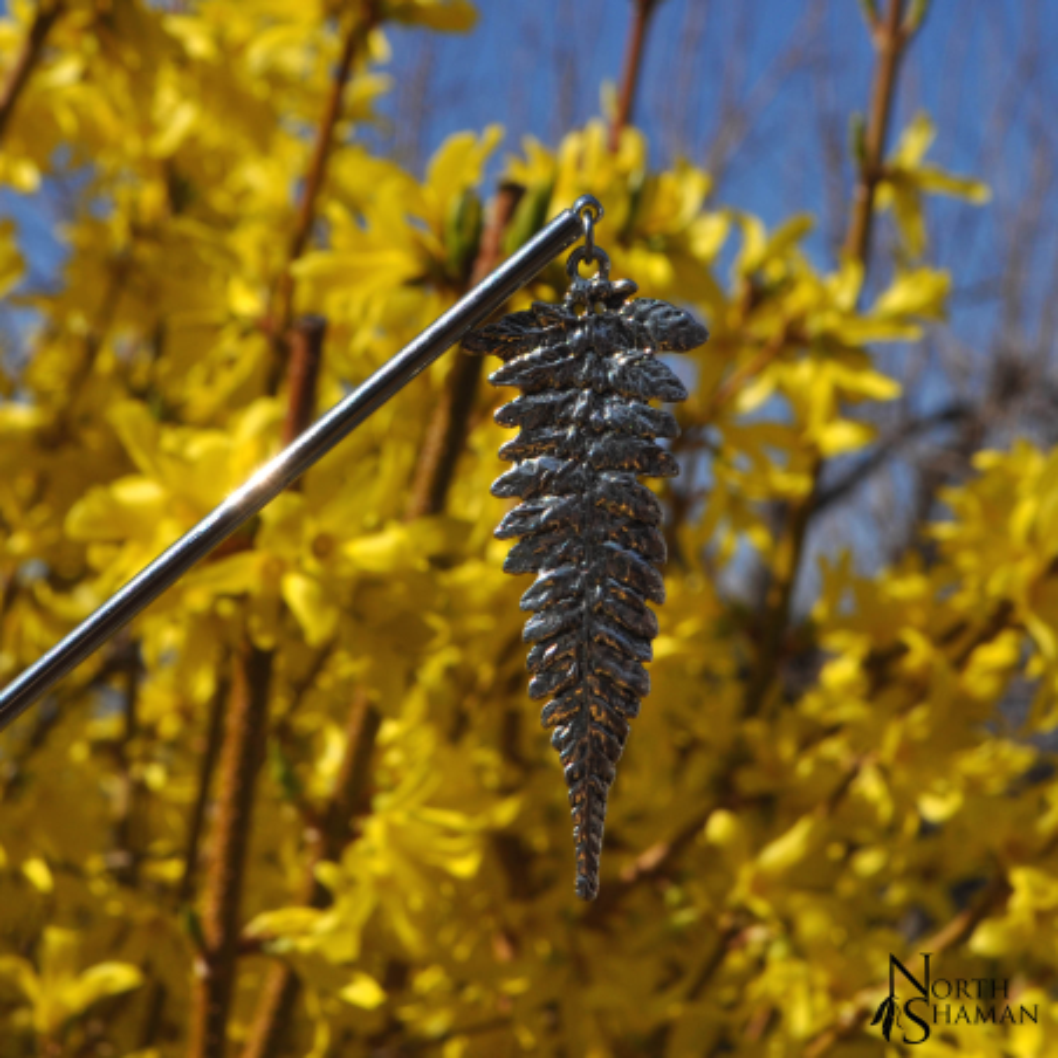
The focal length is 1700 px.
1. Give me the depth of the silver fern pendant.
About 0.132 meters from the camera.
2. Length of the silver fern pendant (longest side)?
Roughly 0.051 meters at its longest.
